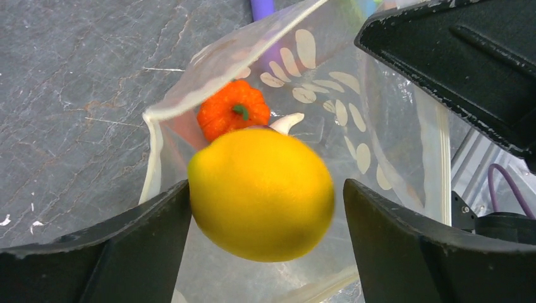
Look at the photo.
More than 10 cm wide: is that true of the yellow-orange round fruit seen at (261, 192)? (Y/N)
N
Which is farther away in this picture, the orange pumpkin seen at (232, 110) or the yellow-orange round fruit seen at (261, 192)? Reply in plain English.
Of the orange pumpkin seen at (232, 110) and the yellow-orange round fruit seen at (261, 192), the camera is farther from the orange pumpkin.
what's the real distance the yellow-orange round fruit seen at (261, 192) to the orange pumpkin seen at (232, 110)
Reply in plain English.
The direct distance between the yellow-orange round fruit seen at (261, 192) and the orange pumpkin seen at (232, 110) works out to 18.8 cm.
